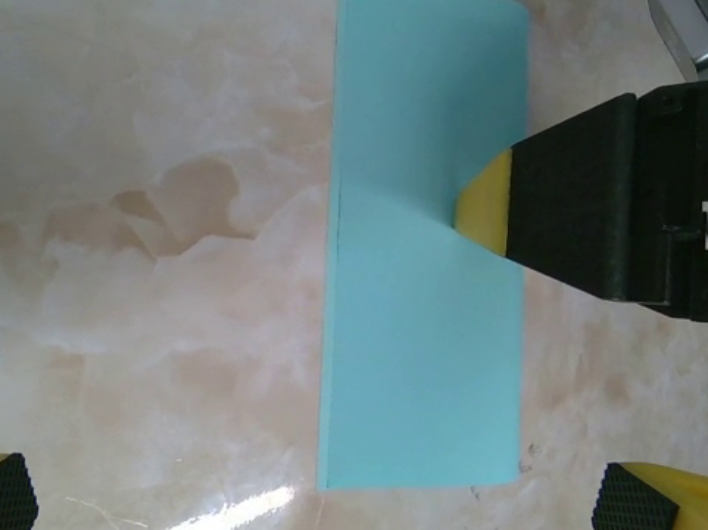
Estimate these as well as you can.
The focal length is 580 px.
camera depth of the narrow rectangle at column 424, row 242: 240 mm
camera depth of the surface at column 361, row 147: 218 mm
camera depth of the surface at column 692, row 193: 169 mm
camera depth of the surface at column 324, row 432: 204 mm
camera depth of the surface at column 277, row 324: 192 mm
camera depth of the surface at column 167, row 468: 165 mm
